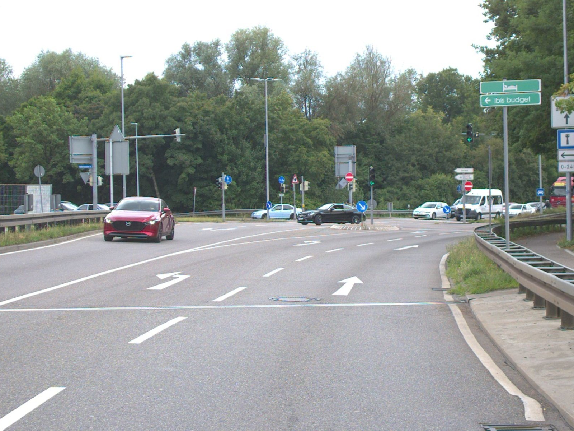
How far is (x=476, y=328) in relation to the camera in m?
14.9

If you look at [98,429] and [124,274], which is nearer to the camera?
[98,429]

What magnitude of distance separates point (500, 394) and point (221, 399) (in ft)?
7.42

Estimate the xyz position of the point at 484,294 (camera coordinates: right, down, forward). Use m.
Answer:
(3.10, 1.24, 19.39)

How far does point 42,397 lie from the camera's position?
29.7ft

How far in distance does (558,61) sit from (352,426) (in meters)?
34.1

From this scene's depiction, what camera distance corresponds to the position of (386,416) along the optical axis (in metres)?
8.74

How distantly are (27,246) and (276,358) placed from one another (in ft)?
67.3

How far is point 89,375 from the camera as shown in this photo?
33.5 feet

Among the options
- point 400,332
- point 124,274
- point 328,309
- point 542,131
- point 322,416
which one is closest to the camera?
point 322,416

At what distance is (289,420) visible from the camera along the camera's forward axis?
28.1 feet

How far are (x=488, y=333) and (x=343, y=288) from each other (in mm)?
6849

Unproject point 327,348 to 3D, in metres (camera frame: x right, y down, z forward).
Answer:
(0.41, 1.34, 12.53)

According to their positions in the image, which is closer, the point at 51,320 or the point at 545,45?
the point at 51,320

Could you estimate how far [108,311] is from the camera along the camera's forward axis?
15940mm

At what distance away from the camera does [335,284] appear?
22025 mm

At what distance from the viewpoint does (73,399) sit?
9053 millimetres

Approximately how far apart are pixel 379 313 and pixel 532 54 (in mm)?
28004

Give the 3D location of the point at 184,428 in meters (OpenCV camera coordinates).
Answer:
(-0.67, 1.39, 8.06)

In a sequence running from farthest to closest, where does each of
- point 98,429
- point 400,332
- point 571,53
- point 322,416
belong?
point 571,53, point 400,332, point 322,416, point 98,429

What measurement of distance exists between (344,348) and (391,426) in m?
4.33

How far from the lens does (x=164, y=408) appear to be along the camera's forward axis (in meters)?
8.79

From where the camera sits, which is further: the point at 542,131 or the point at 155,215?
the point at 542,131
